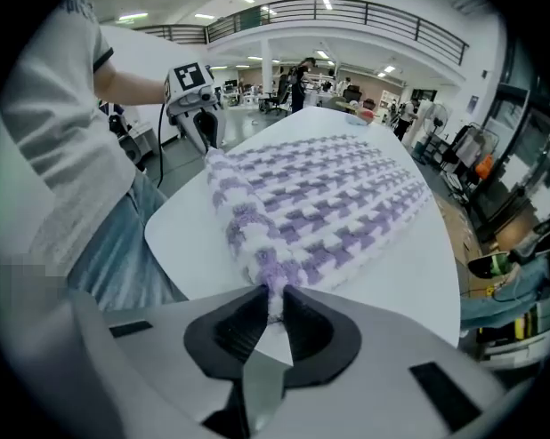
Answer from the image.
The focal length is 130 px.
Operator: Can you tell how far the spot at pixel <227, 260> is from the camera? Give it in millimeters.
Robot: 161
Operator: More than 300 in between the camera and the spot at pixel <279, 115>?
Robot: No.
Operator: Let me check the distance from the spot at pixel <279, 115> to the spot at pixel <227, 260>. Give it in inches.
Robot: 180.5
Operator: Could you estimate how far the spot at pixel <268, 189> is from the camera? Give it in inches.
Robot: 8.8
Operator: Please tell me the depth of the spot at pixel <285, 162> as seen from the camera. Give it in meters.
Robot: 0.278
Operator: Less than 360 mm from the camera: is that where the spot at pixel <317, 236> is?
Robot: Yes.
